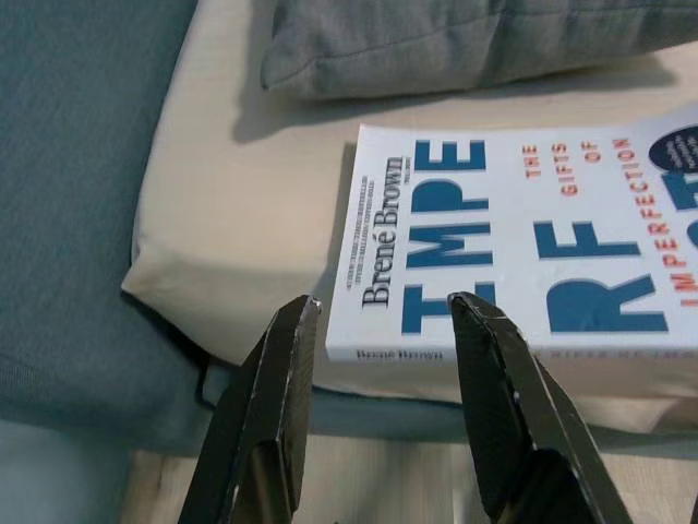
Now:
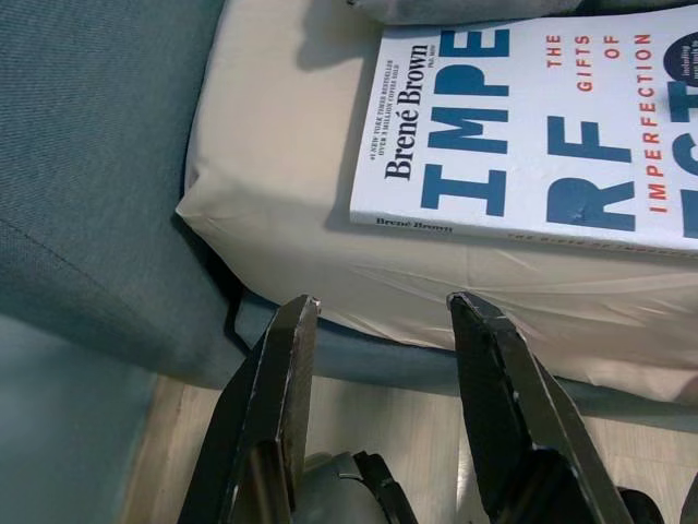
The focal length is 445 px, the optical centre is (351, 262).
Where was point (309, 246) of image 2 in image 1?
[250, 312]
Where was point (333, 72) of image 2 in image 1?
[264, 143]
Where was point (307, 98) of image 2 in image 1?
[240, 170]
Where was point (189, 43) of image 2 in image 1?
[130, 126]
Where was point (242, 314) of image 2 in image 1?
[209, 381]
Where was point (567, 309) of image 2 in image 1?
hidden
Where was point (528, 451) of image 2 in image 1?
on the gripper
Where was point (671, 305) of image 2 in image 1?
hidden
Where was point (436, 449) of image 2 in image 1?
[429, 501]
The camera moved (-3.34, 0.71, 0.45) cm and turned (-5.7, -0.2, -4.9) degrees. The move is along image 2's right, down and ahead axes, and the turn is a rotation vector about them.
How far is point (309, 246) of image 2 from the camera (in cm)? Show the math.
Match in image 1: (250, 312)
Lens distortion: small
Without the rotation = (250, 312) rotated by (5.7, 0.2, 4.9) degrees = (250, 259)
Shift in x = 250 - 309 = -59 px
Pixels from centre = 250 - 351 = -101 px
Depth = (focal length * move right - pixels from centre * move ahead) / shift = (445 * (-3.34) - (-101) * 0.45) / (-59) = (-1486.3 - (-45.45)) / (-59) = -1440.85 / (-59) = 24.4 cm
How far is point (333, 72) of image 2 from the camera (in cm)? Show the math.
Match in image 1: (264, 143)
Lens distortion: small
Without the rotation = (264, 143) rotated by (5.7, 0.2, 4.9) degrees = (275, 87)
Shift in x = 275 - 333 = -58 px
Pixels from centre = 275 - 351 = -76 px
Depth = (focal length * move right - pixels from centre * move ahead) / shift = (445 * (-3.34) - (-76) * 0.45) / (-58) = (-1486.3 - (-34.2)) / (-58) = -1452.1 / (-58) = 25.0 cm
